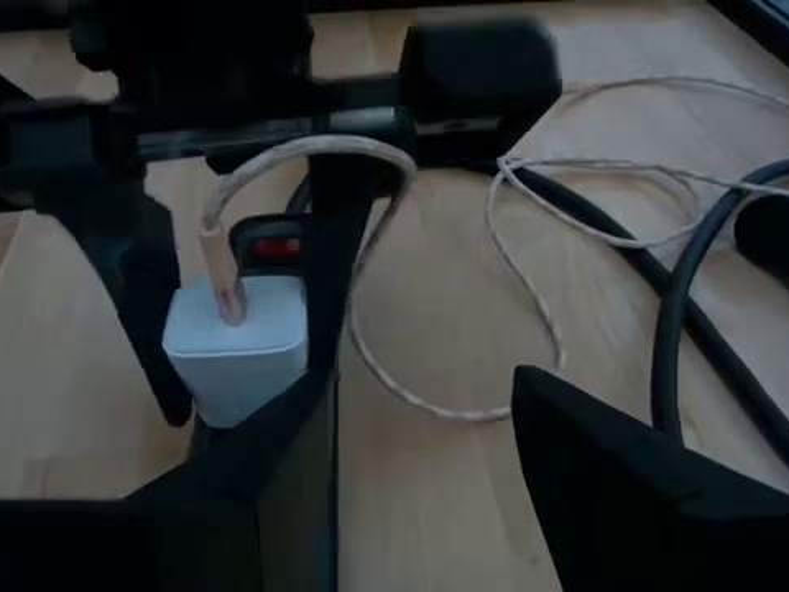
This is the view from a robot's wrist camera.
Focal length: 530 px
To touch the plug at (779,221), the robot must shift its gripper 188 millimeters right, 1 millimeter up and 158 millimeters forward.
The forward offset of the small white charger block from the gripper's fingertips along the approach axis is 52 millimeters.
The side offset from the fingertips to the small white charger block works out to 51 millimeters left.
